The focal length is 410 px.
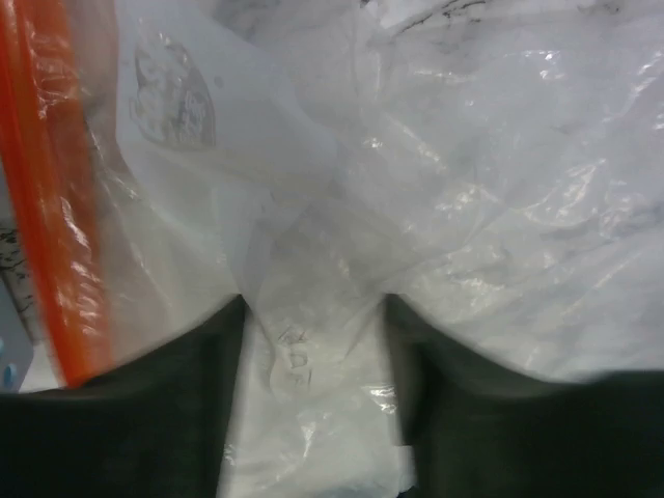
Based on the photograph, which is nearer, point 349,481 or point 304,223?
point 304,223

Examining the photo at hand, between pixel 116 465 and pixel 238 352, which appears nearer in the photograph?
pixel 116 465

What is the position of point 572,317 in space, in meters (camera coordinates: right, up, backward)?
(0.128, -0.036, -0.218)

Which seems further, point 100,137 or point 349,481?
point 349,481

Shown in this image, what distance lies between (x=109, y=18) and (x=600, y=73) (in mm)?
151

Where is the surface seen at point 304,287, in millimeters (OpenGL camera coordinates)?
(-13, -16, -176)

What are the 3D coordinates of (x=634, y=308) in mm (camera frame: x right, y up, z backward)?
(165, -32, -221)

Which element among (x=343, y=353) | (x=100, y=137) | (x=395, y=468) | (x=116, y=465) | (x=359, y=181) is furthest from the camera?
(x=395, y=468)

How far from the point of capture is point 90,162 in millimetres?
129

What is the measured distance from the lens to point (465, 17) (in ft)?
0.389

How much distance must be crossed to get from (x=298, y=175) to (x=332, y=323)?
0.079 m

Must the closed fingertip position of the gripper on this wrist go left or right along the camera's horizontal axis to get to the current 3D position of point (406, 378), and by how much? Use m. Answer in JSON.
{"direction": "right", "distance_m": 0.026}

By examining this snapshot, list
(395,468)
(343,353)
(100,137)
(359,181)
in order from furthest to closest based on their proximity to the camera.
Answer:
(395,468), (343,353), (359,181), (100,137)

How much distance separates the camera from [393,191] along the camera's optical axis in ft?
0.500

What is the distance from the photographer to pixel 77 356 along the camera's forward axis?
0.168 m

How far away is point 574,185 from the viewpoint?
16.3 centimetres

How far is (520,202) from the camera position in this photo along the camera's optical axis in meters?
0.164

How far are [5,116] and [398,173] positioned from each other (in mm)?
120

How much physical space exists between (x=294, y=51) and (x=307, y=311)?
0.109 m

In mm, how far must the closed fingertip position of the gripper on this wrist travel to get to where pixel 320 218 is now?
31

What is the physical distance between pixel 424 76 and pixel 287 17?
0.148ft

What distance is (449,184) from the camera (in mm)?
154

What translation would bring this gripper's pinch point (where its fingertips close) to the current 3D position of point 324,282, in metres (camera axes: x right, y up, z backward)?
(0.003, 0.005, -0.027)

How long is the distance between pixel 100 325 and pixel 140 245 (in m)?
0.045

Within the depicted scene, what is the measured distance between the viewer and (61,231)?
14.0 cm

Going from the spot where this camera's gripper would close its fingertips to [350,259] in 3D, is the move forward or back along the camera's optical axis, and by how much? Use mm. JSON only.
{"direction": "forward", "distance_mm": 21}

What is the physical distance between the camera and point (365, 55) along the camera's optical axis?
0.122 metres
